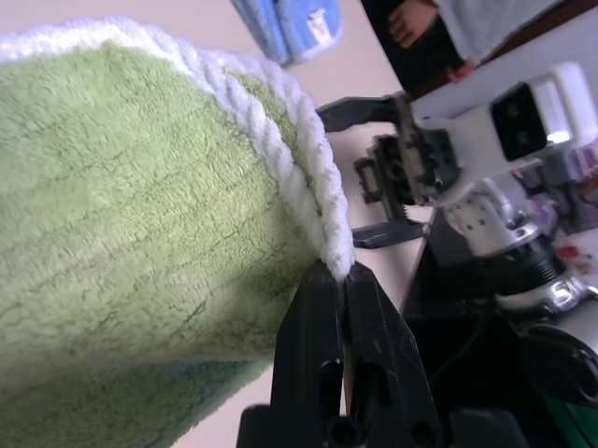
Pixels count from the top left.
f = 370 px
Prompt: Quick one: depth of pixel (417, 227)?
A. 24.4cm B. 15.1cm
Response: A

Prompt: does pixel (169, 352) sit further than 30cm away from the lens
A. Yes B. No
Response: B

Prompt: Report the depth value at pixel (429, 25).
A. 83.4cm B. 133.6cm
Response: A

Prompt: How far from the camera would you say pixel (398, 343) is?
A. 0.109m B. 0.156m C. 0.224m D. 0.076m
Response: A

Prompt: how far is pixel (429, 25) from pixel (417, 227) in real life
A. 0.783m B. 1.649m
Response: A

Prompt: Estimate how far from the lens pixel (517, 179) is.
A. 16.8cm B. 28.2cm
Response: B

